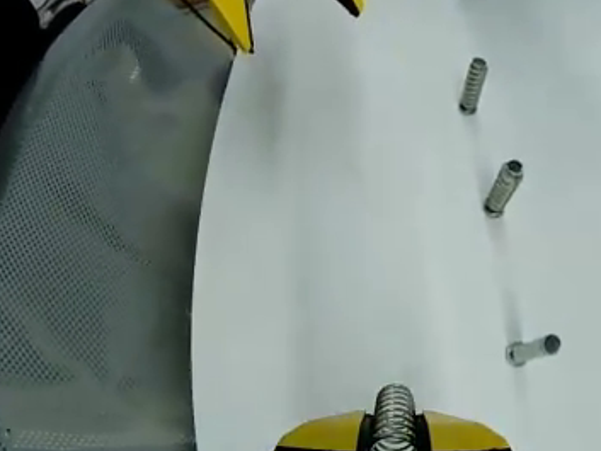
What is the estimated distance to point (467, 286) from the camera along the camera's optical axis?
0.222 meters

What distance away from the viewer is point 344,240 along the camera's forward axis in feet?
0.841

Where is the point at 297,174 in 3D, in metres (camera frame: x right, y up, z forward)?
(-0.003, 0.041, 0.291)

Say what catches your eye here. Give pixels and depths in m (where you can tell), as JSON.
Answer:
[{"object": "mesh chair", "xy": [85, 237]}, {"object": "smooth pin", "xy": [533, 349], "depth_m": 0.159}, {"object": "spring", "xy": [394, 441], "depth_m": 0.103}]

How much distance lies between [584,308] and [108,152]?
41.1 centimetres

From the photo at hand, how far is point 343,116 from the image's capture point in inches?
12.15

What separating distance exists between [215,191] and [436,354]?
216mm

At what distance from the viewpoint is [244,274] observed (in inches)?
10.35

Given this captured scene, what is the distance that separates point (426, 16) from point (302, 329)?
0.373 metres

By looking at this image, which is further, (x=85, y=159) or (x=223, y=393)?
(x=85, y=159)

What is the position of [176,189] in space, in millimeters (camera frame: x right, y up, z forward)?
(-129, 38, 355)

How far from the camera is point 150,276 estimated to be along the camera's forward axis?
330 mm

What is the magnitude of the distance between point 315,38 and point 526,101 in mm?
236

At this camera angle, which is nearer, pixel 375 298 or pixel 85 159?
pixel 375 298

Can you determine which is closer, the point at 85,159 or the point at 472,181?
the point at 472,181

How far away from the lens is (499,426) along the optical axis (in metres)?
0.177

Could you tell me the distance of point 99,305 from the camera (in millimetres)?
275

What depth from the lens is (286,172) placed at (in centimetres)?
29.4
